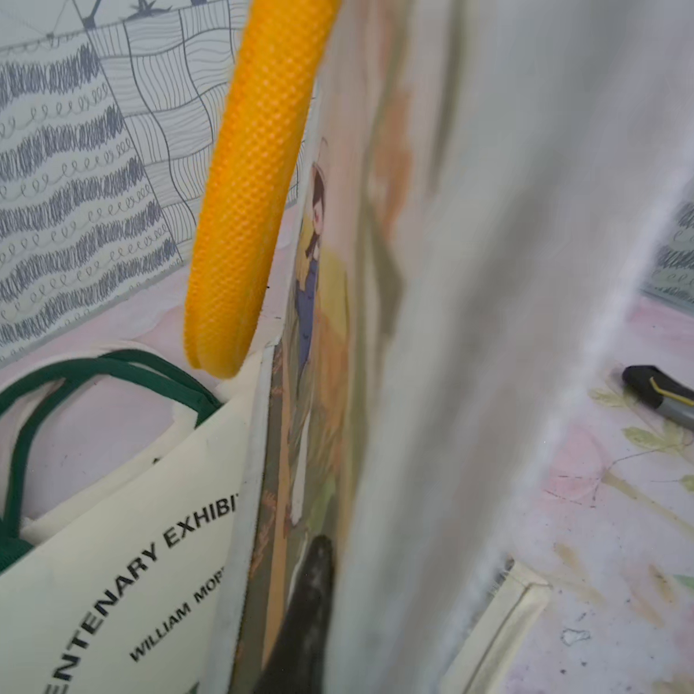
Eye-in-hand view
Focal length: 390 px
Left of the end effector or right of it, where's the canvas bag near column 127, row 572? Left
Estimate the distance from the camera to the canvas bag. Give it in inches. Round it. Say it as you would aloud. Eleven inches
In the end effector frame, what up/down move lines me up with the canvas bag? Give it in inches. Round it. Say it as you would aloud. Seven inches down
